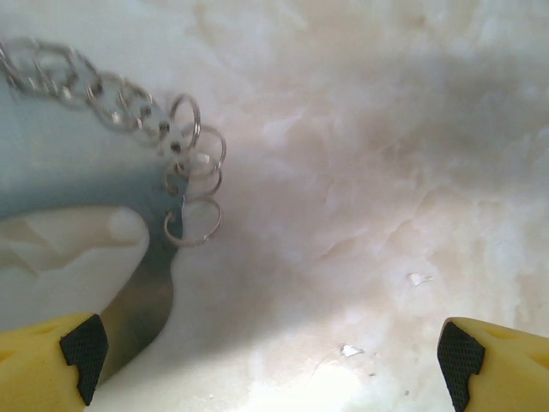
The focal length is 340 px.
the depth at the point at [37, 279] in centimetres?
11.8 cm.
Depth estimate for the point at [42, 375], please. [centimetres]
7.1 cm.
Compute the depth difference, the point at [471, 234] minus the point at [261, 215]. [centimetres]
4.1 cm.
How far does the camera sit from the point at [389, 187] in centimetres?
17.6 cm.
Estimate, in the real 3D scene, the distance from the point at [471, 234] to the point at [389, 187]. [centimetres]
6.0 cm.
